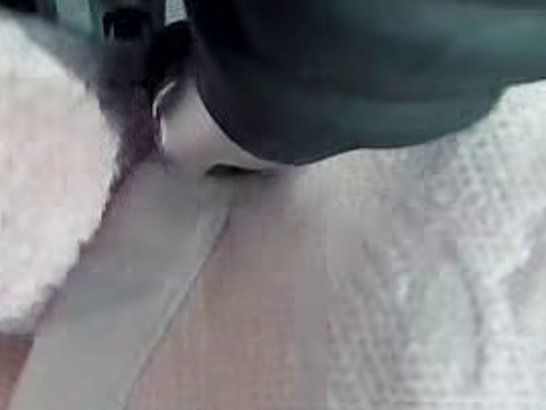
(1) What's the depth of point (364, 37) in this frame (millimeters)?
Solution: 65 mm.
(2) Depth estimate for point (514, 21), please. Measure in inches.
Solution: 2.6 in.
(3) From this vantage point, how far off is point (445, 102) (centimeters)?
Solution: 7.9 cm.
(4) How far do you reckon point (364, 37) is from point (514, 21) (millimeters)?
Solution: 16 mm.
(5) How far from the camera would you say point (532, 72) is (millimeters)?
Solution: 74 mm.
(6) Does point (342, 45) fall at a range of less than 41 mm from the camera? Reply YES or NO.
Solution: NO.
